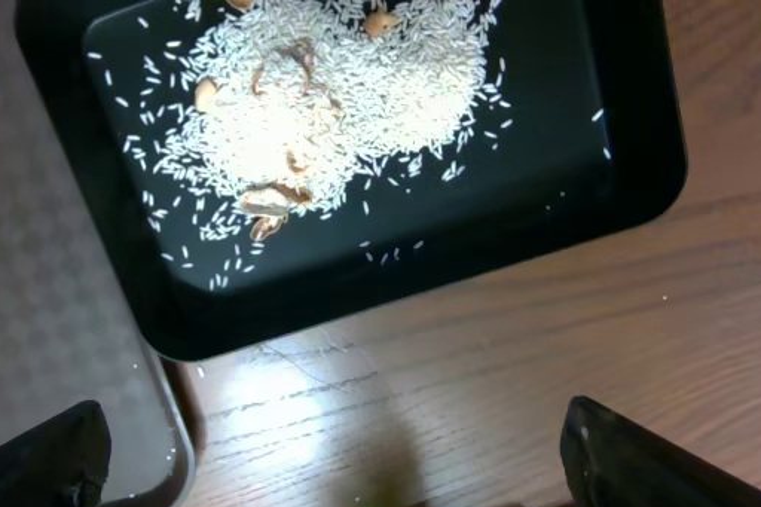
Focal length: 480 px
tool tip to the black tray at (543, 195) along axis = 182 mm
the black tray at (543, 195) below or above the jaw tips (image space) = above
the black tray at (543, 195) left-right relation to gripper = right
